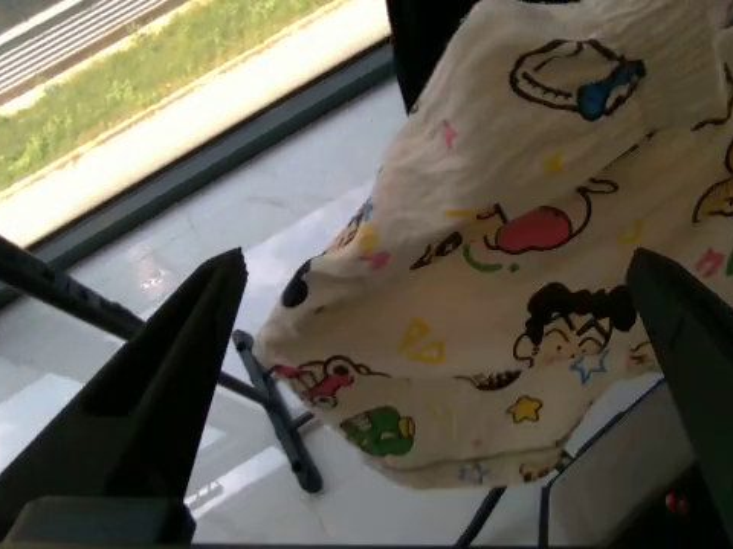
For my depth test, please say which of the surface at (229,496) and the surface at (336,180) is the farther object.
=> The surface at (336,180).
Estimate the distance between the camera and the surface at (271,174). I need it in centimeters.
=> 114.1 cm.
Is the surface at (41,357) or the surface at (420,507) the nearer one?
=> The surface at (420,507).
